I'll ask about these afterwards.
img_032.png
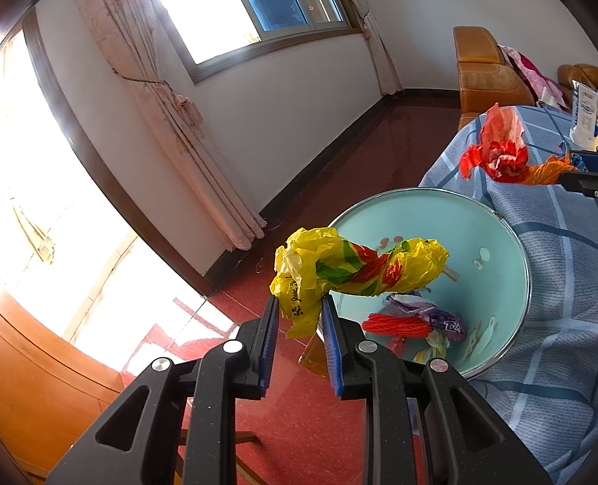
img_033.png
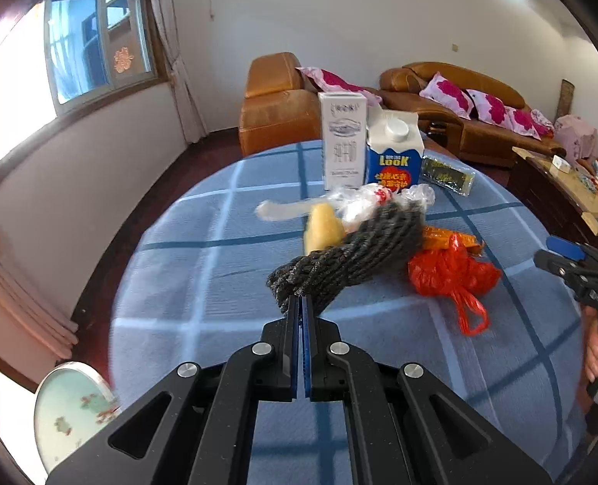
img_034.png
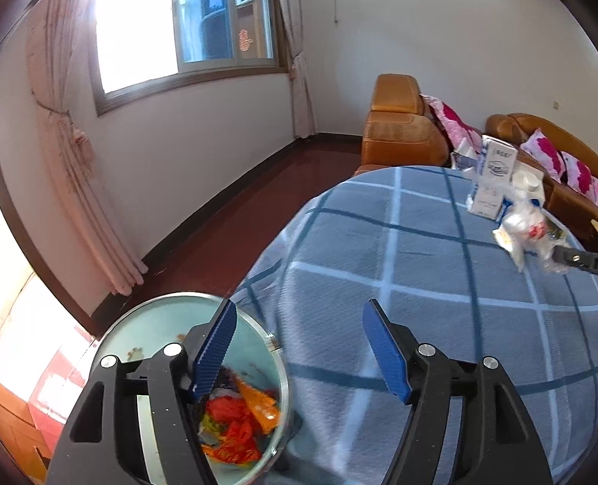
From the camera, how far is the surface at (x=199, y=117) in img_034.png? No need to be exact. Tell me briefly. Depth: 120 cm.
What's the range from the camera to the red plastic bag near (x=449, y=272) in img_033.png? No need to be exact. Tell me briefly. 16 cm or so.
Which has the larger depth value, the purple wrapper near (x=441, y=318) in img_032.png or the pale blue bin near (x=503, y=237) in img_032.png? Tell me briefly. The purple wrapper is farther.
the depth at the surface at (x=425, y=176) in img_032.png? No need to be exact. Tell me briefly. Maybe 41 cm.
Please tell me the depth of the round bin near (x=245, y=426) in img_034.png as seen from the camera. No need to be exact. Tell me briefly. Depth: 22 cm.
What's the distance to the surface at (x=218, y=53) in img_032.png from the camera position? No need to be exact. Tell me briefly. It's 87 cm away.
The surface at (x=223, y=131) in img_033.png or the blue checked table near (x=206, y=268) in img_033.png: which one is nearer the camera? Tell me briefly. The blue checked table near (x=206, y=268) in img_033.png is in front.
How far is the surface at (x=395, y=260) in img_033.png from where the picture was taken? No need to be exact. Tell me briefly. Somewhere near 15 cm.
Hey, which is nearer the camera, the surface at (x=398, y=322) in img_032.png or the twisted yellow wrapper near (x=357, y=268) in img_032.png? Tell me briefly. The twisted yellow wrapper near (x=357, y=268) in img_032.png is nearer.
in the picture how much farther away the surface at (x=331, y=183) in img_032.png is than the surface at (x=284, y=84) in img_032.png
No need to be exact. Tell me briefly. Approximately 29 cm.
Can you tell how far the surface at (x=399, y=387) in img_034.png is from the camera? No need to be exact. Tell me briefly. I'd say 7 cm.
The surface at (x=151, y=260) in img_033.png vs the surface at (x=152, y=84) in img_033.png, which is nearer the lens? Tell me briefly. The surface at (x=151, y=260) in img_033.png sits closer.
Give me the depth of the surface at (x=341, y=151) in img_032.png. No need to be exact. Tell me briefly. Somewhere near 170 cm.
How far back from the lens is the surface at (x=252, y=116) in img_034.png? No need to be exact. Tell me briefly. Maybe 165 cm.
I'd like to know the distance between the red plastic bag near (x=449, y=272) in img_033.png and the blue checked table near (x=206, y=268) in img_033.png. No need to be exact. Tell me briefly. Roughly 23 cm in a straight line.
